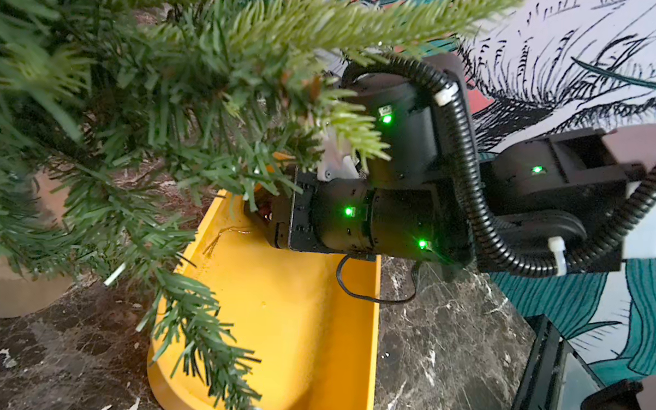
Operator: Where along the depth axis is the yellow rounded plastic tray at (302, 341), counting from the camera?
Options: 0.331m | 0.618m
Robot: 0.331m
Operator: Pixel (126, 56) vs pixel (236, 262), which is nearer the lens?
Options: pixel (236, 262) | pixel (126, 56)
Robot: pixel (126, 56)
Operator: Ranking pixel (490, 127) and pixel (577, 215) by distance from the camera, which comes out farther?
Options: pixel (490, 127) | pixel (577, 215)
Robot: pixel (490, 127)
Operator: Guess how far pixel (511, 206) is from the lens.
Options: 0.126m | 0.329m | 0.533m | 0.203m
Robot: 0.203m
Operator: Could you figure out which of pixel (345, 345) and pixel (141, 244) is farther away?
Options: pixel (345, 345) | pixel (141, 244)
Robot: pixel (345, 345)
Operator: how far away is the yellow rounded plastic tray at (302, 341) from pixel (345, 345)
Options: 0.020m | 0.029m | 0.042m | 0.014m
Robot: 0.042m
